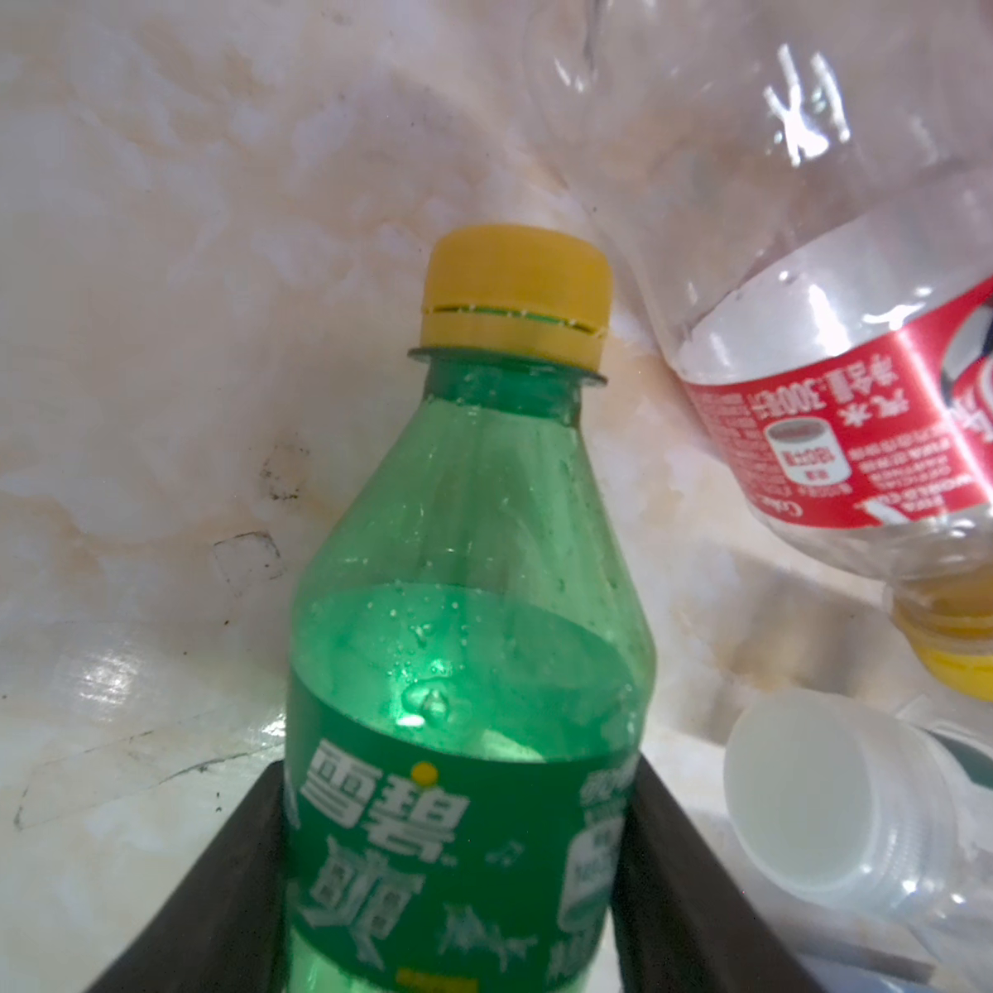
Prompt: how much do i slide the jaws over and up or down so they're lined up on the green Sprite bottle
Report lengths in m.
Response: right 0.00 m, up 0.03 m

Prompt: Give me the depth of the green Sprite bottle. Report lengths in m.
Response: around 0.07 m

